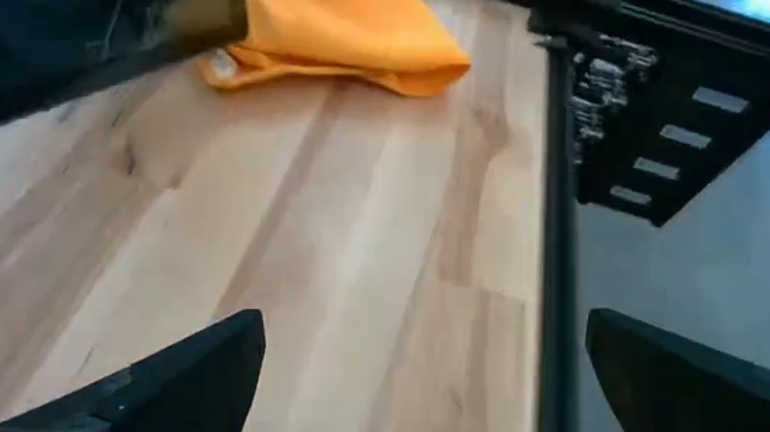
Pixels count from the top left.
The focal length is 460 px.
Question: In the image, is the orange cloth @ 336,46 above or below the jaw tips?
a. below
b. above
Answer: b.

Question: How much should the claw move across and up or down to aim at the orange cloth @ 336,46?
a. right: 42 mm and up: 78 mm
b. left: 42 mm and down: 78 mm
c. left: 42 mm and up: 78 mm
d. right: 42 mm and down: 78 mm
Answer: c.

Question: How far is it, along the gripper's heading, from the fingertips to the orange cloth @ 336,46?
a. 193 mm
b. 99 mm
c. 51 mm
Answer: a.

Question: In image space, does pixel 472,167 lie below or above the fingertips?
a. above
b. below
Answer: a.

